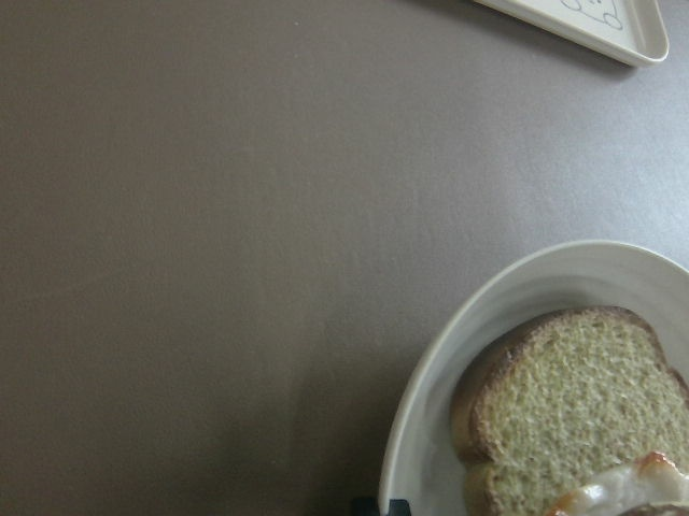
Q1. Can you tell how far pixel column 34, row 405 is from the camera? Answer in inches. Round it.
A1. 6 in

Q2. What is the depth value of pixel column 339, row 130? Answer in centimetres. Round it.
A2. 22 cm

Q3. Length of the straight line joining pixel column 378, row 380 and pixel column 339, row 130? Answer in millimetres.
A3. 108 mm

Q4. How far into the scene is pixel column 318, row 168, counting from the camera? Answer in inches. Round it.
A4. 8 in

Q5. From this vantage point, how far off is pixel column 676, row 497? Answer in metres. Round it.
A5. 0.16 m

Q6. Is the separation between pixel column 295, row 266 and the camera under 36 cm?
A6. yep

